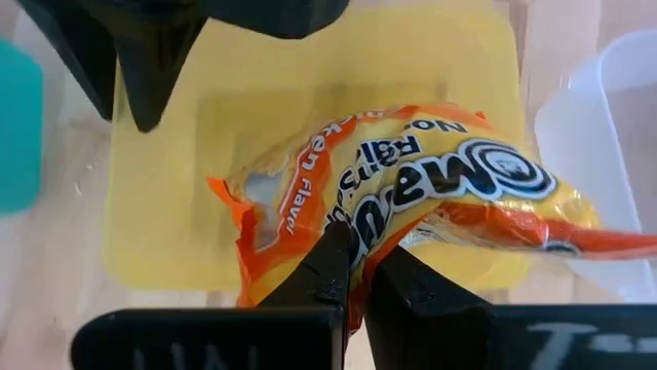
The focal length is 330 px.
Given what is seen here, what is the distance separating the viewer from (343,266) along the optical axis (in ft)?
0.25

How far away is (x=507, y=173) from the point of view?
0.09 metres

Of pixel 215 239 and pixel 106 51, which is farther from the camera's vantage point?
pixel 215 239

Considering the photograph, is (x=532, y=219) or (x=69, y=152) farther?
(x=69, y=152)

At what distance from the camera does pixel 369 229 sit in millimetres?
90

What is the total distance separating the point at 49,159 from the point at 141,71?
14.7 cm

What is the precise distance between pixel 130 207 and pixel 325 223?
0.17 m

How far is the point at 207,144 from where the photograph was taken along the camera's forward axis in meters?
0.22

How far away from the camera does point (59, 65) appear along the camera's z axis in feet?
0.77

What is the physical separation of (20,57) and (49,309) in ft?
0.55

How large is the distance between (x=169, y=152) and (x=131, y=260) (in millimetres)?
75

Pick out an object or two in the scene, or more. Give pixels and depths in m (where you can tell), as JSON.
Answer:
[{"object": "clear tray", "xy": [606, 114]}, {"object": "orange packet", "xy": [431, 200], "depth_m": 0.082}, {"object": "yellow tray", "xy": [452, 62], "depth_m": 0.218}]

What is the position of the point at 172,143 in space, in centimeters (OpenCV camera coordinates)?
(-10.3, -2.8, 22.5)

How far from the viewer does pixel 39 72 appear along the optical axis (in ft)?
0.76

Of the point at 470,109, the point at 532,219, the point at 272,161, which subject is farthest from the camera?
the point at 470,109

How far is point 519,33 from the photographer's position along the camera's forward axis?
21.7 cm

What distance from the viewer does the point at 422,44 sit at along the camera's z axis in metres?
0.22

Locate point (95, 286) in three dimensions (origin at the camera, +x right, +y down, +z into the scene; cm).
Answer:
(-15.2, 6.6, 21.9)
